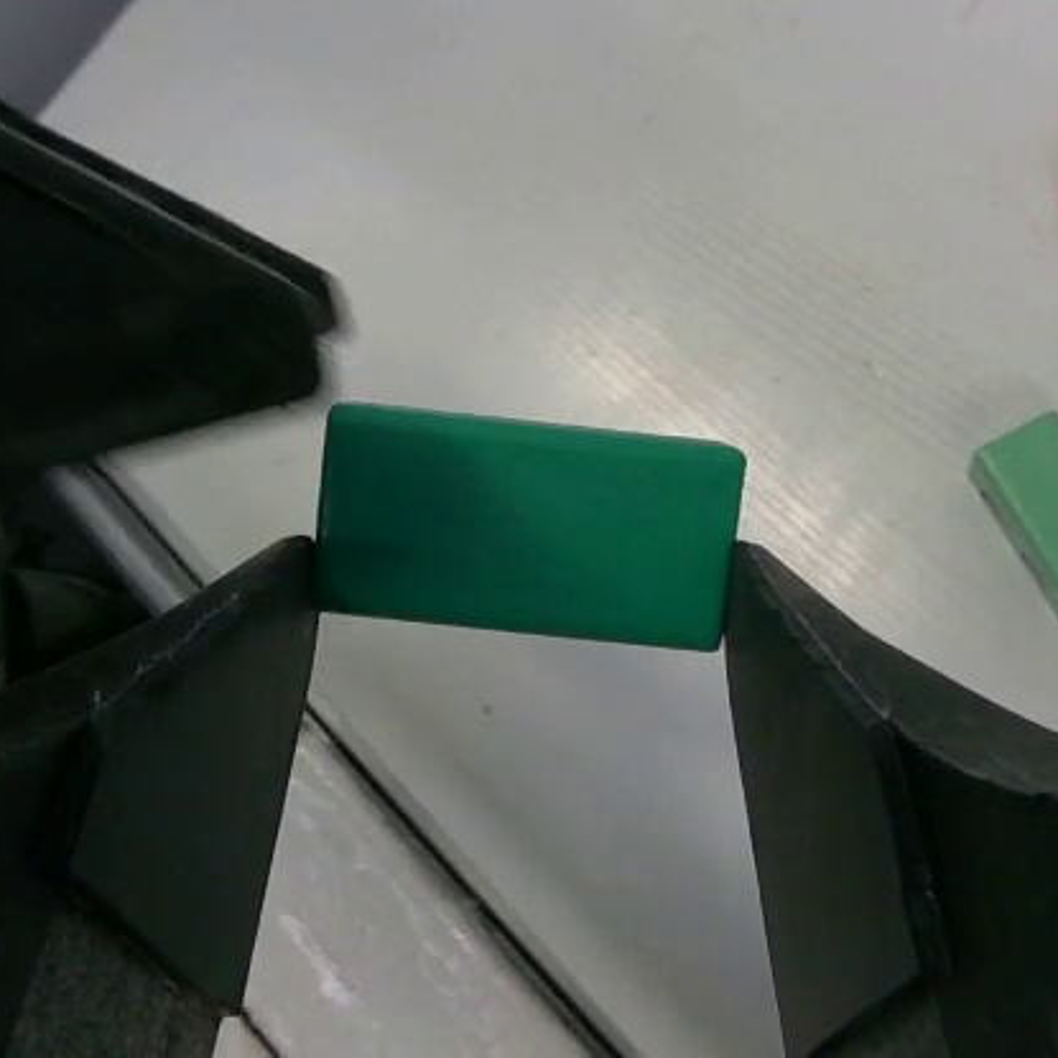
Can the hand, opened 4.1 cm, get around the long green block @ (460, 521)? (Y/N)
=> Y
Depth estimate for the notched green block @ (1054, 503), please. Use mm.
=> 314
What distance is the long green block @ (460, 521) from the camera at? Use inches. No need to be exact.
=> 6
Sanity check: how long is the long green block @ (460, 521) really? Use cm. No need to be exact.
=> 6
